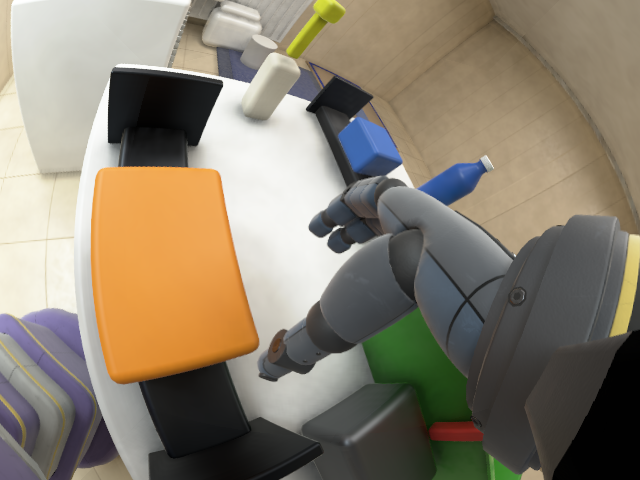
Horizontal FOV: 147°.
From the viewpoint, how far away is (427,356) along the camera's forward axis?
23.7cm

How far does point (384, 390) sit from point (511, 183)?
3656mm

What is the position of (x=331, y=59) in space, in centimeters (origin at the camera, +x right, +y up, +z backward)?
(15.9, 250.0, -282.6)

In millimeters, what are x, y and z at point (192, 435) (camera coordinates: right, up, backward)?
(-99, -152, -134)

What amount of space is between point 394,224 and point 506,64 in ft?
14.43

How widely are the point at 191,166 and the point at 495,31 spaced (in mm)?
4781

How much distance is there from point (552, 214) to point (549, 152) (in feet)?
2.73

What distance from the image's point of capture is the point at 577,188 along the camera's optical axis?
1921 mm

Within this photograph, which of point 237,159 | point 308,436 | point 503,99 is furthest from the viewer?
point 503,99

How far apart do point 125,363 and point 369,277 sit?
0.13 meters

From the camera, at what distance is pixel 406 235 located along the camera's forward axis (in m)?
0.07

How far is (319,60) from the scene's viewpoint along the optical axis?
279.6cm

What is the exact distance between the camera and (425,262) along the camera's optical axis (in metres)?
0.06

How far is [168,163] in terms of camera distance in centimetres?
21.5

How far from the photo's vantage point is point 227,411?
16.0 centimetres

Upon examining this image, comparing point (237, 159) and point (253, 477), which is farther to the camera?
point (237, 159)

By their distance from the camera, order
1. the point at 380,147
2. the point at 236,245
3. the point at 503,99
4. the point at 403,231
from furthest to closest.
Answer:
the point at 503,99, the point at 380,147, the point at 236,245, the point at 403,231

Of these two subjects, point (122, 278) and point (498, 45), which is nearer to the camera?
point (122, 278)

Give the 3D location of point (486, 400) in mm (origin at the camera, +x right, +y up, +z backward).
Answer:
(33, -32, -34)

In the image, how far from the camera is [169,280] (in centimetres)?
12.6

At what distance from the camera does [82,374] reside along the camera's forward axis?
1.144 ft

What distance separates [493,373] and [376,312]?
0.04 metres

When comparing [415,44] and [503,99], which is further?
[415,44]
